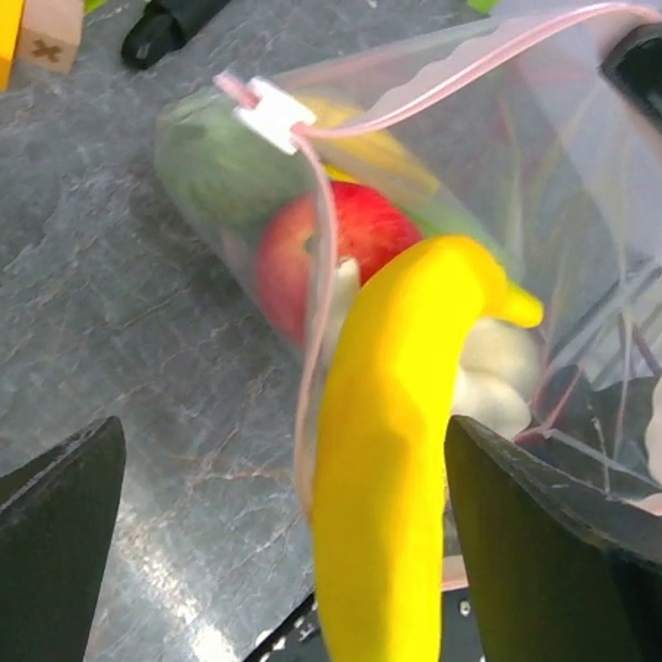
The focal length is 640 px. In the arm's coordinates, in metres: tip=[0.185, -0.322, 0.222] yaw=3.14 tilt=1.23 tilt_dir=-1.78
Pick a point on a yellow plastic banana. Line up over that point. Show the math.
Yellow plastic banana: pixel (444, 286)
Spot straight below the gripper: (84, 494)
Gap right in the picture ~ 0.054 m
Gap up in the picture ~ 0.047 m
Picture right, in the arm's axes = (cos(yaw), sin(yaw)) = (cos(3.14), sin(3.14)) = (-1.000, 0.002)
Picture up, in the arm's axes = (-sin(yaw), cos(yaw)) = (-0.002, -1.000)
Move = gap right * picture right + gap up * picture up = 0.054 * (-1.000, 0.002) + 0.047 * (-0.002, -1.000) = (-0.054, -0.047) m
Target = tip + move = (0.185, -0.322) + (-0.054, -0.047) = (0.131, -0.369) m
Distance to move = sqrt((-0.054)**2 + (-0.047)**2) = 0.072 m
Lined up before moving (within 0.02 m)? 0.072 >= 0.02, so no
